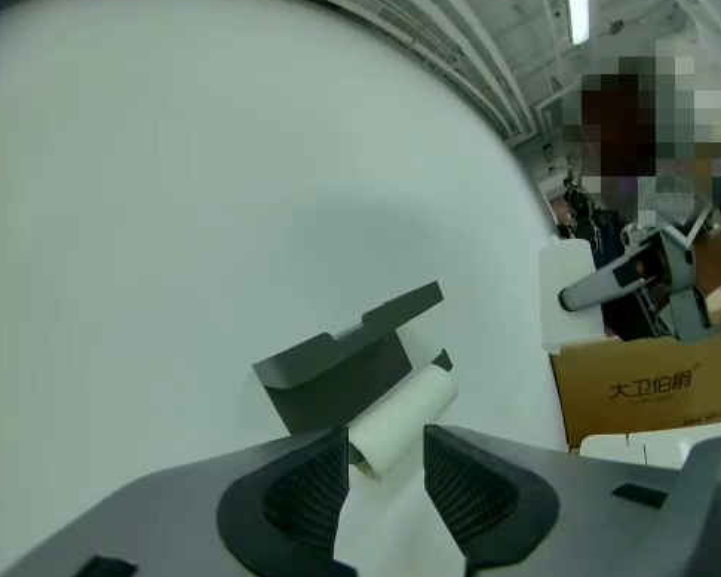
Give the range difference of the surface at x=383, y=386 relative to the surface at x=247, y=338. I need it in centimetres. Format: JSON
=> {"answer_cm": 5.1}
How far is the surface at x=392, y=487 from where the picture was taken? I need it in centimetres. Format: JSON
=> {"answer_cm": 21.5}
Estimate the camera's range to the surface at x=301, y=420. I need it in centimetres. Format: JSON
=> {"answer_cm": 18.7}
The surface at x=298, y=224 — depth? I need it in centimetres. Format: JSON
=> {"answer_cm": 26.6}
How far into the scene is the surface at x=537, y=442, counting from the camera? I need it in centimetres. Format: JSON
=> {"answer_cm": 47.3}
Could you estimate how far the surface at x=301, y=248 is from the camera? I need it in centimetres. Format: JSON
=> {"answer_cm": 25.8}
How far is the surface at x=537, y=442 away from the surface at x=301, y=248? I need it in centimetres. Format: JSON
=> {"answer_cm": 84.1}
